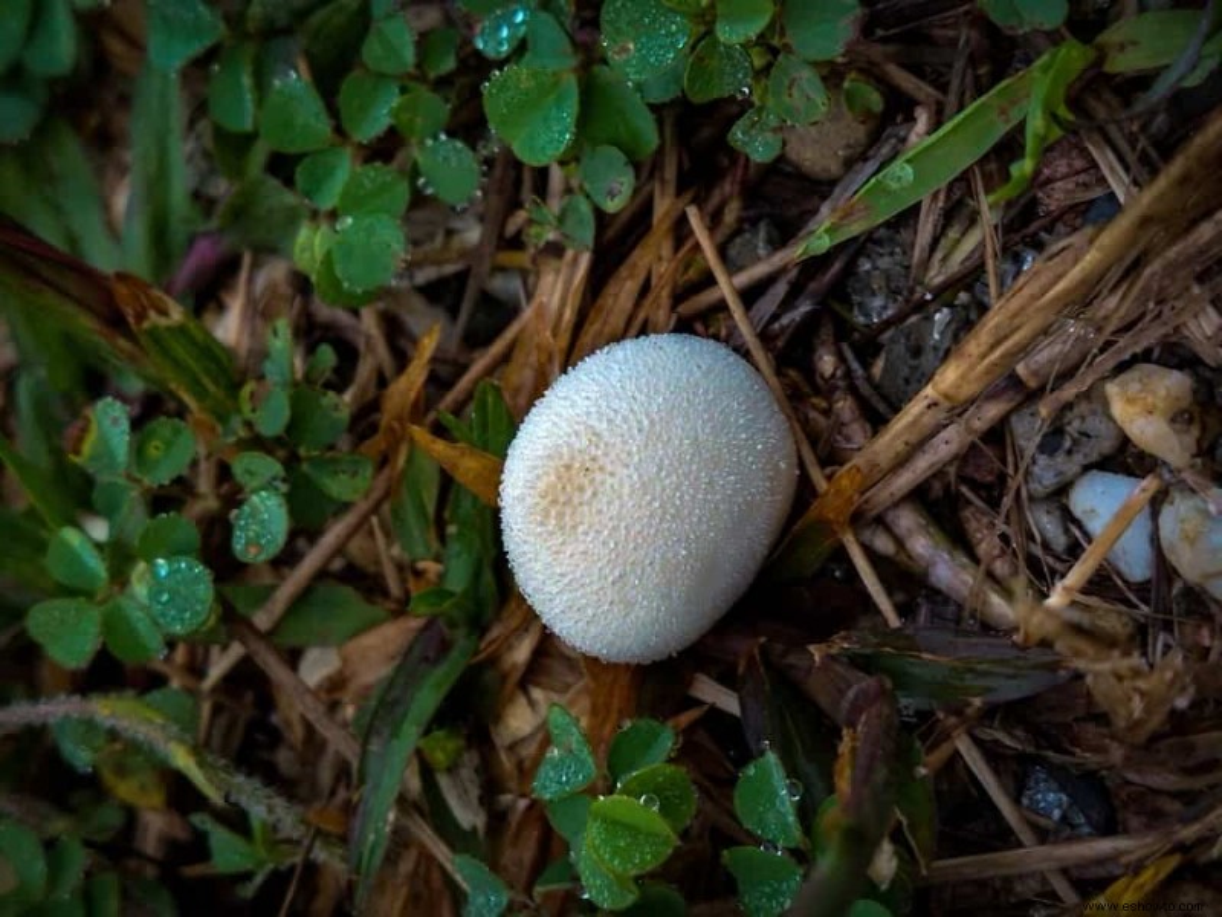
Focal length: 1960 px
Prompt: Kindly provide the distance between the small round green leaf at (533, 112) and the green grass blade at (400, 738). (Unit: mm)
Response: roughly 66 millimeters

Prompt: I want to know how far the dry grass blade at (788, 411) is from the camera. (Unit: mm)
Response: roughly 200 millimeters

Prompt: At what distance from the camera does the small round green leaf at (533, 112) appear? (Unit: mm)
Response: roughly 203 millimeters

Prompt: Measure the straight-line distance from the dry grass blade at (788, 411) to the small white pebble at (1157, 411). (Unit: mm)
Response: roughly 37 millimeters

